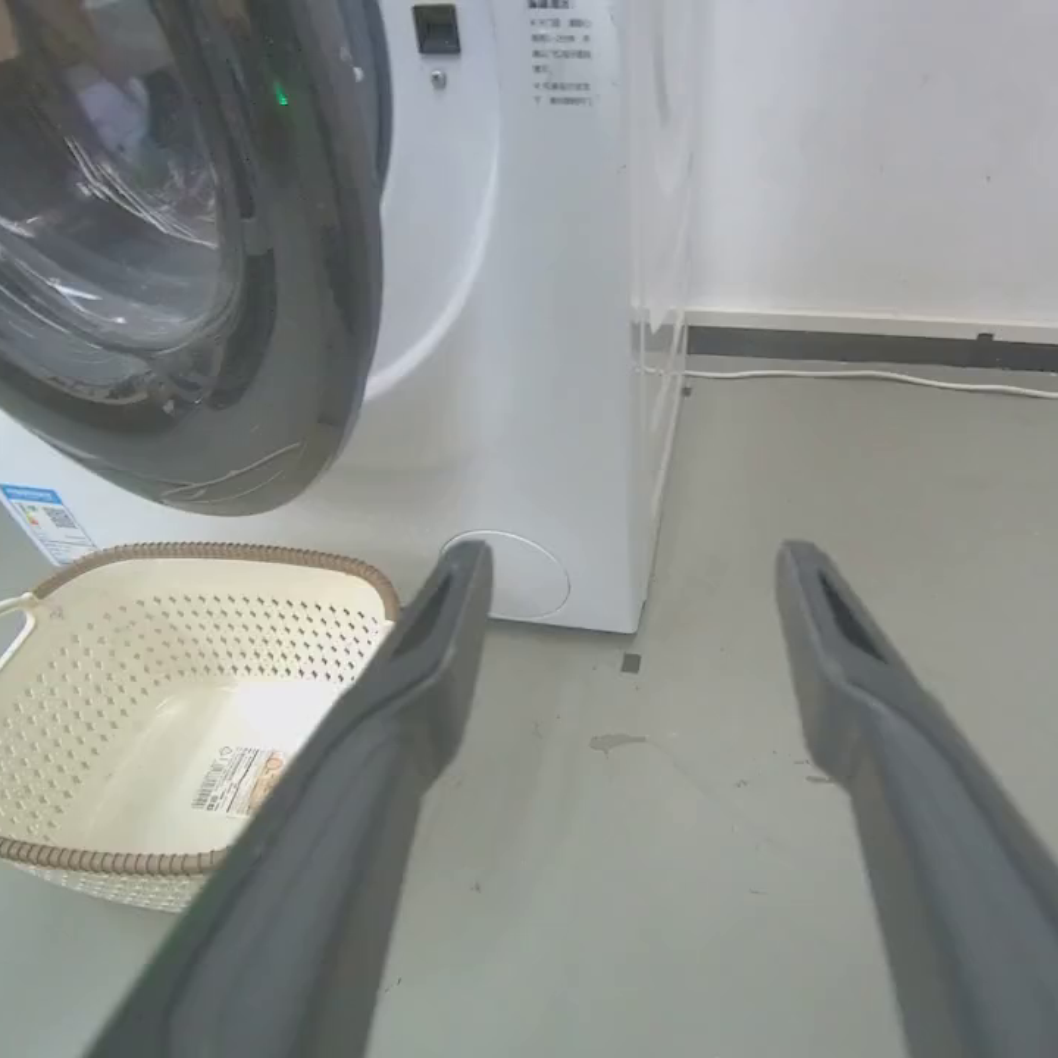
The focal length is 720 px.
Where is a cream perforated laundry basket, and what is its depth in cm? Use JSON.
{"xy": [93, 773], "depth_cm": 56.7}
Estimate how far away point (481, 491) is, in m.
0.55
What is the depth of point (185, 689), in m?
0.63
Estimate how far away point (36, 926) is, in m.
0.50
